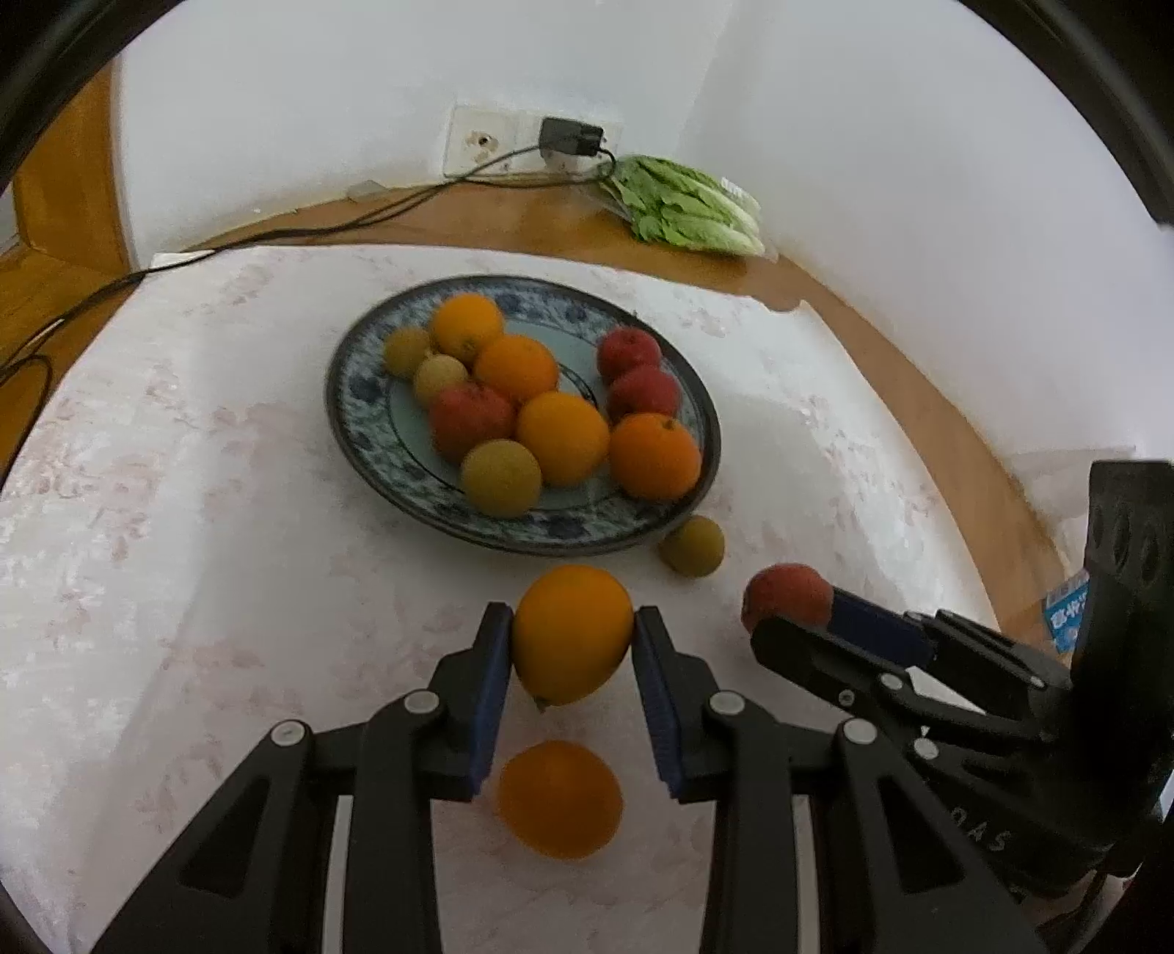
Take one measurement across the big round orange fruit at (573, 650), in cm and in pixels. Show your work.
Physical span ≈ 3.6 cm
Endpoints: (573, 565), (573, 703)
Apparent span = 703 − 565 = 138 px
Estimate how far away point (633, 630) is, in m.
0.114
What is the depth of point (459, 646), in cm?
13.4
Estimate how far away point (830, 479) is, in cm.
23.3
